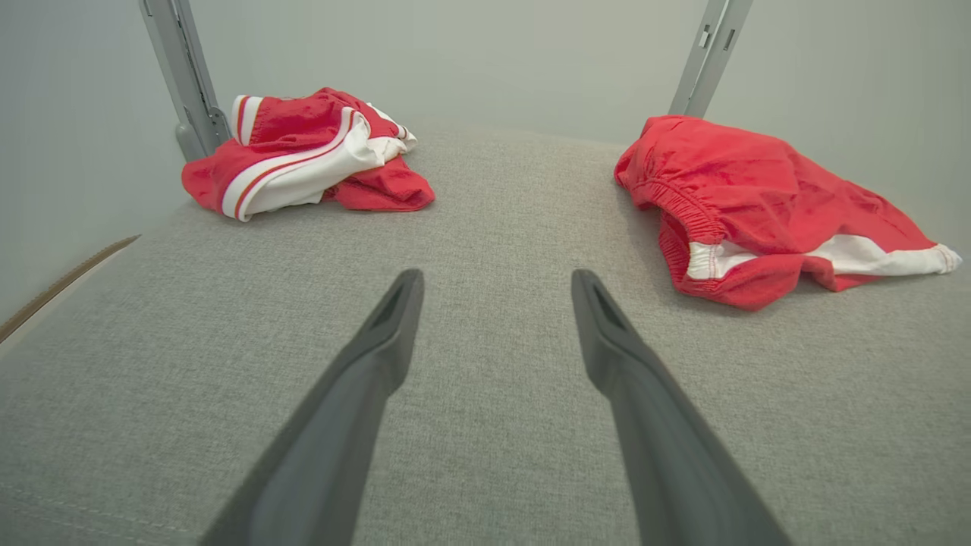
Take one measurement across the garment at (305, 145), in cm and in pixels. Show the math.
Real size ≈ 7.9 cm
Endpoints: (302, 98), (309, 202)
Size in pixels = √((309 - 302)² + (202 - 98)²) = 104 px
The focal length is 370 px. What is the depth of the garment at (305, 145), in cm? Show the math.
Distance = focal length × real size / size in pixels = 370 × 7.9 / 104 = 28.1 cm
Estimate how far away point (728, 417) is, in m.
0.196
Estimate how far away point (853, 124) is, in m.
0.722
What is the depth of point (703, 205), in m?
0.235
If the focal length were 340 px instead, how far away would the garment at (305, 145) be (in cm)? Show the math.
Distance = focal length × real size / size in pixels = 340 × 7.9 / 104 = 25.8 cm
